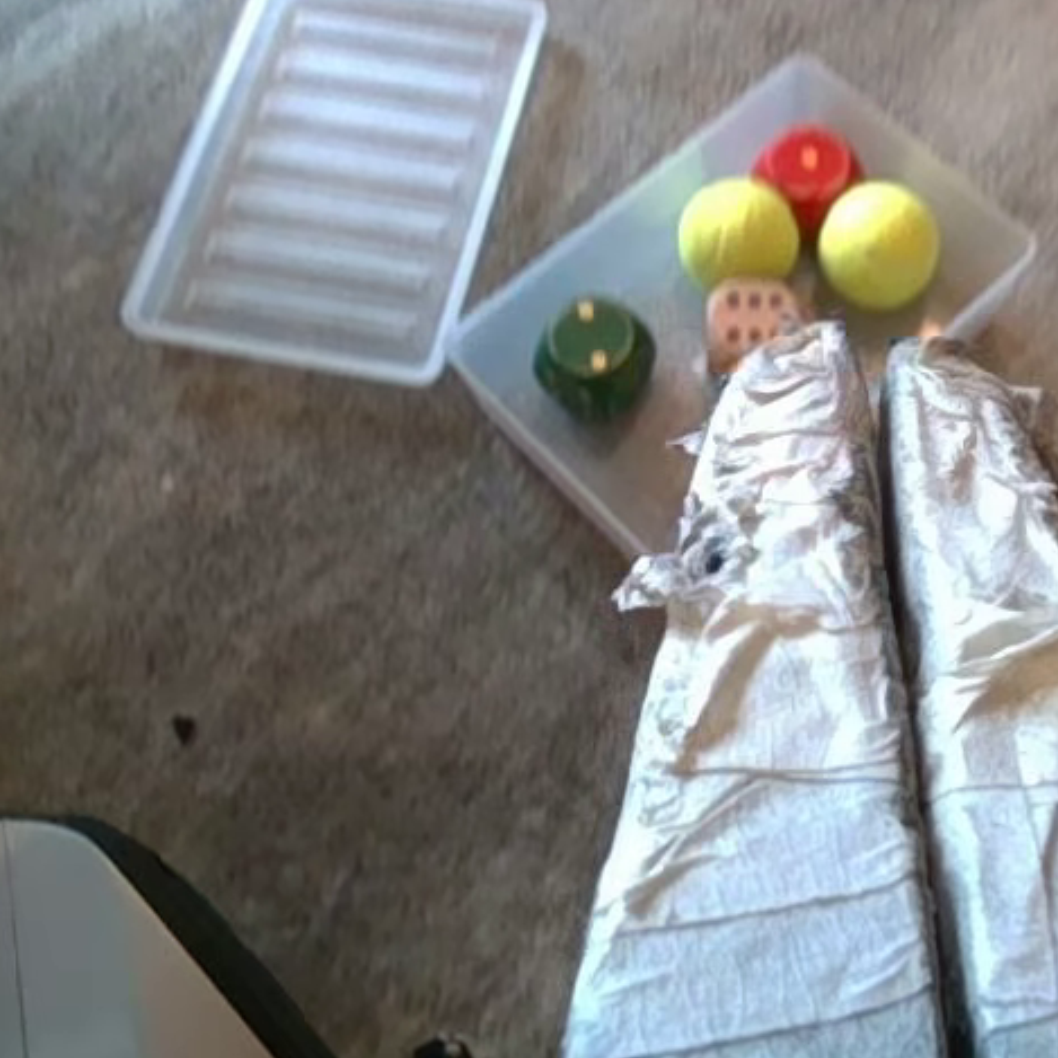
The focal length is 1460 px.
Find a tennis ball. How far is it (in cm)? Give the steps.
Location: (883, 228)
Endpoints: (851, 303), (907, 190)
Size in the image = √((907 - 851)² + (303 - 190)²) = 126 px
Actual size ≈ 6.7 cm
Distance = focal length × actual size / size in the image = 1460 × 6.7 / 126 = 77.6 cm
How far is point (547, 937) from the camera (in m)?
0.687
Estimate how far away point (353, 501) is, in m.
0.772
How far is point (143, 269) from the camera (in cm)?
82.1
